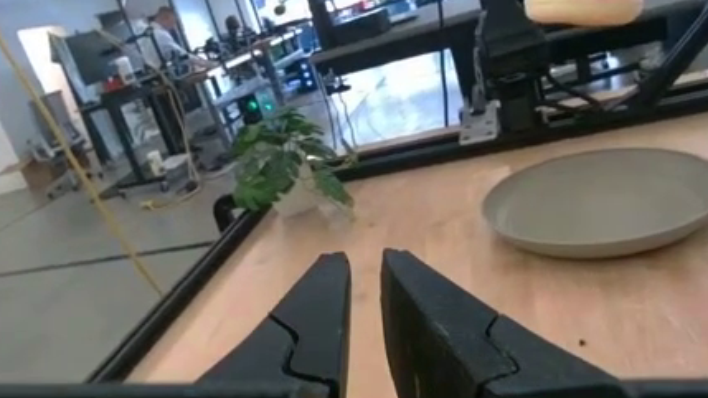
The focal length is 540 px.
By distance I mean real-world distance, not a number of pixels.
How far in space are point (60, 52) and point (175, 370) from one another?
14.426 ft

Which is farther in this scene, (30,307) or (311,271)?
(30,307)

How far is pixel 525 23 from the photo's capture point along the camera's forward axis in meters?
0.672

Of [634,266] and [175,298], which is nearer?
[634,266]

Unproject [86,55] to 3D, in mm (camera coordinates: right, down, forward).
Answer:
(-2142, -1148, 4045)

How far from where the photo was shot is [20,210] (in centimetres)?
441.3

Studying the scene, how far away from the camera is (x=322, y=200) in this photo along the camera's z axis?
0.698m

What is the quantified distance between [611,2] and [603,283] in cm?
19.8

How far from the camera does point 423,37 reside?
3.868 ft

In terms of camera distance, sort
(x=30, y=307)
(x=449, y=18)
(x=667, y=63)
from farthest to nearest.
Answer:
(x=30, y=307) → (x=449, y=18) → (x=667, y=63)

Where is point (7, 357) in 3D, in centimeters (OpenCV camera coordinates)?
(-152.7, 69.9, 225.3)

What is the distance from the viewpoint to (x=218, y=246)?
66.2 cm

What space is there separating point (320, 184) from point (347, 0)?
75.3cm

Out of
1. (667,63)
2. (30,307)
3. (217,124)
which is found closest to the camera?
(667,63)

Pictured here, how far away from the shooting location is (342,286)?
0.287 ft

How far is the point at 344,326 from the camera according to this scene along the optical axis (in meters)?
0.074

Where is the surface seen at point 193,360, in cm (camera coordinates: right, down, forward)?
(-14.1, 14.1, 46.5)

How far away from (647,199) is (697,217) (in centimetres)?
8.0

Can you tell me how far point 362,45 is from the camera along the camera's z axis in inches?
48.75

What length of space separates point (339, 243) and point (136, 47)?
164.68 inches

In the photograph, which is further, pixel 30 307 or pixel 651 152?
pixel 30 307

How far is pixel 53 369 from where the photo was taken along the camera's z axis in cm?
206.6
